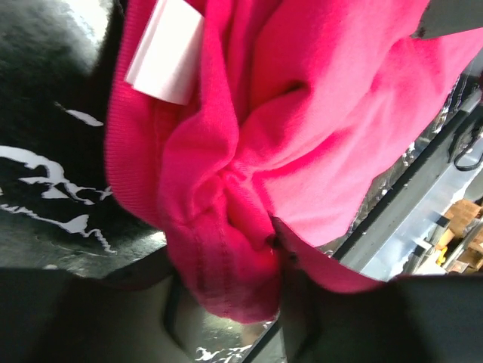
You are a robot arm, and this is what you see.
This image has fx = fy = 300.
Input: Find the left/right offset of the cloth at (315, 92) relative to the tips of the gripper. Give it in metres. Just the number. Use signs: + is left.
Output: -0.024
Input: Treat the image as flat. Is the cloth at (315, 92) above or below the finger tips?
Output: above
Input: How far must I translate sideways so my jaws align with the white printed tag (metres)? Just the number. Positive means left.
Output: +0.019
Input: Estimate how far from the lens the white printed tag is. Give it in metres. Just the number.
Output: 0.080
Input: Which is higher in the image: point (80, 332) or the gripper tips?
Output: the gripper tips
